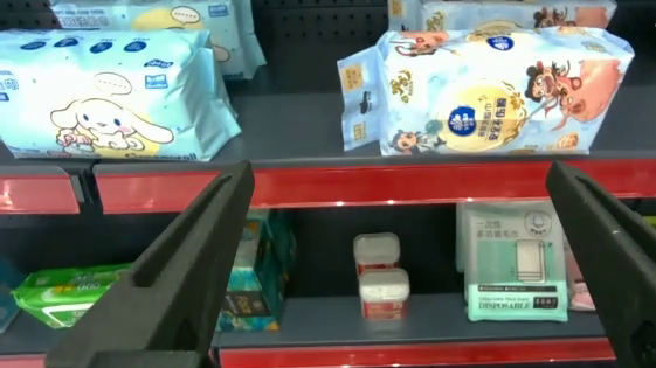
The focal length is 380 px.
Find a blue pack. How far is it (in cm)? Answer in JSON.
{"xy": [111, 95], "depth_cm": 32.9}
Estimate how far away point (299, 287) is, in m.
0.720
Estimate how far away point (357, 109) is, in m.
0.364
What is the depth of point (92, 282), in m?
0.627
